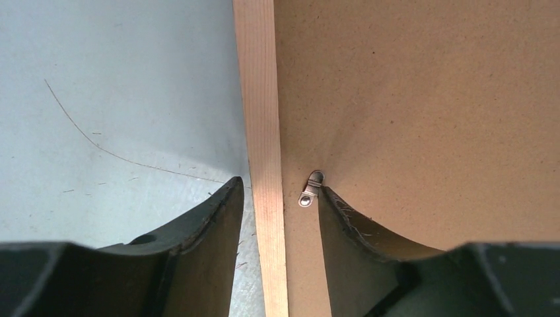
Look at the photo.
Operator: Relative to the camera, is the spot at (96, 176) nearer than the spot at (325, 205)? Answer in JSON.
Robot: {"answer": false}
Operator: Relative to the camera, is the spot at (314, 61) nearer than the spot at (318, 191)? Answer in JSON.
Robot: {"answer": true}
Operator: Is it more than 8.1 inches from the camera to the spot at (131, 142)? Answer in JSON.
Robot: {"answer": false}
